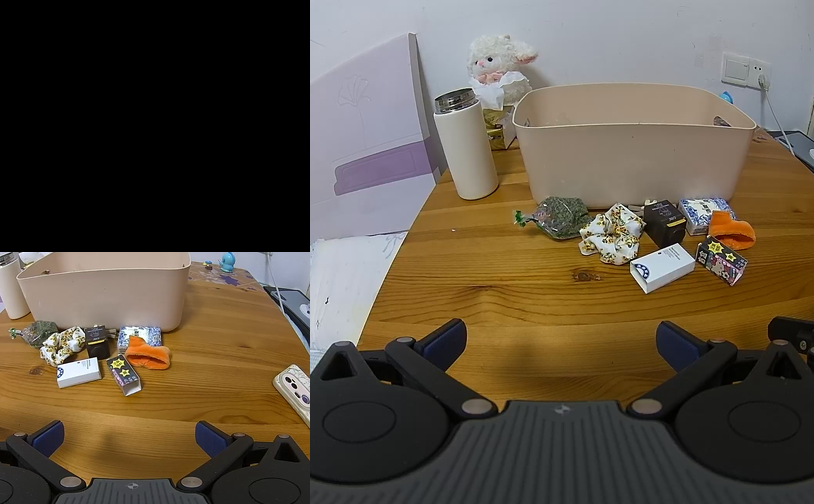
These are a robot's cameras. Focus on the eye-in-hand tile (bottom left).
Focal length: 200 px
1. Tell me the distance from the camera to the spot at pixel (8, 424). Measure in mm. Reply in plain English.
215 mm, roughly.
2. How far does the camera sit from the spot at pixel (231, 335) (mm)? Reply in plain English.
I'd estimate 347 mm.
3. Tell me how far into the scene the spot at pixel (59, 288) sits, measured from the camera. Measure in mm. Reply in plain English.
263 mm.
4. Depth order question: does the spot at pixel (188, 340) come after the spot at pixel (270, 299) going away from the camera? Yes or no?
no
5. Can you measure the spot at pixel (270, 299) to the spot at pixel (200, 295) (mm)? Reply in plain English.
Estimated: 220 mm.
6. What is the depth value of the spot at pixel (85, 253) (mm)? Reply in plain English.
389 mm or so.
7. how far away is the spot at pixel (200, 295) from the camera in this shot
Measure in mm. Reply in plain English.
The camera is 446 mm from the spot at pixel (200, 295).
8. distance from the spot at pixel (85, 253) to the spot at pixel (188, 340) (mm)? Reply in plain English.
312 mm or so.
